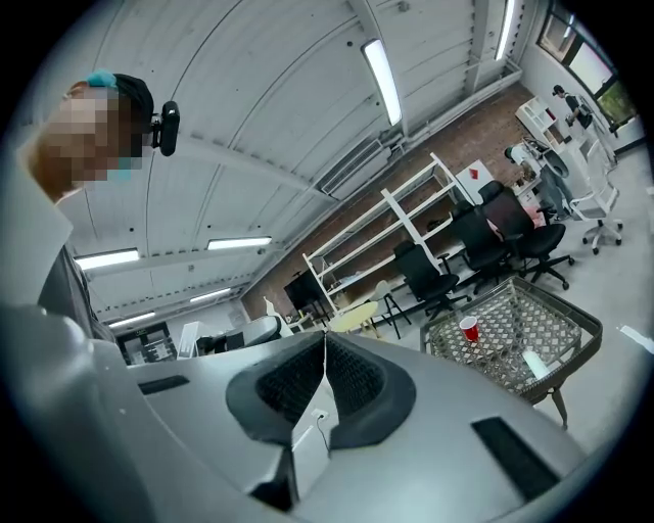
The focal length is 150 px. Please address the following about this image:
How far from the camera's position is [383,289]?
228.4 centimetres

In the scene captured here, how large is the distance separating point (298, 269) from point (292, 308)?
126.0cm

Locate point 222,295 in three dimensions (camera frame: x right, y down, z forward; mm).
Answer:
(-3730, 1290, 4848)

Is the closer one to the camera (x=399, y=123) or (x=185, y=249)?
(x=399, y=123)

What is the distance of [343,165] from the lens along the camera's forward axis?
2349 millimetres

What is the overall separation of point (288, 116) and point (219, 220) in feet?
5.96

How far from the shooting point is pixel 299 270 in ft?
13.61

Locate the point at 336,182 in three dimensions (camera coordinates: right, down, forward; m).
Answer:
(0.170, -1.361, 2.562)

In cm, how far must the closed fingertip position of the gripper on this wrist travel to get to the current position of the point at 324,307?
375.1

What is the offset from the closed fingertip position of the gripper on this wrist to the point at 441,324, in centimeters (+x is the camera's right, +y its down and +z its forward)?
(63.0, 29.9, 58.7)

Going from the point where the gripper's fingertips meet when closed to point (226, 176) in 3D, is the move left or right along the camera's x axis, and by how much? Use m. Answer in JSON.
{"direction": "left", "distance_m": 1.230}

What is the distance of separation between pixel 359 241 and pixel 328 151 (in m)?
1.84

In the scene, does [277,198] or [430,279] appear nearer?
[430,279]

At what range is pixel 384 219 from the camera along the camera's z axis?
9.607 feet

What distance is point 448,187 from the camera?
5.923 ft

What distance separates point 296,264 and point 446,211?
3.63 m

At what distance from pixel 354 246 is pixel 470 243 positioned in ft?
7.09

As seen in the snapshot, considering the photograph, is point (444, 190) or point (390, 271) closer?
point (444, 190)

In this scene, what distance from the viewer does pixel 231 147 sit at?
1283 millimetres

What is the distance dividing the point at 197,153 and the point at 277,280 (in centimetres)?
402.2

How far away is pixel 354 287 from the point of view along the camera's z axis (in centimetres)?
341.5

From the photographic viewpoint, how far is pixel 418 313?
219.6cm

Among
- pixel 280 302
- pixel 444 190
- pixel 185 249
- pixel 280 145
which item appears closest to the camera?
pixel 280 145

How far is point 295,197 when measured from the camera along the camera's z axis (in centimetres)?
281.0

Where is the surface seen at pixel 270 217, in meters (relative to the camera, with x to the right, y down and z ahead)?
(-1.133, -0.850, 2.939)

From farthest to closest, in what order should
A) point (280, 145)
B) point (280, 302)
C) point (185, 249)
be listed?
point (280, 302) > point (185, 249) > point (280, 145)

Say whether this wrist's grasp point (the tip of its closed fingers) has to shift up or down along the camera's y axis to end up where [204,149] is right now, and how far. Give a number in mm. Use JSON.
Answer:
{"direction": "up", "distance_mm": 1071}
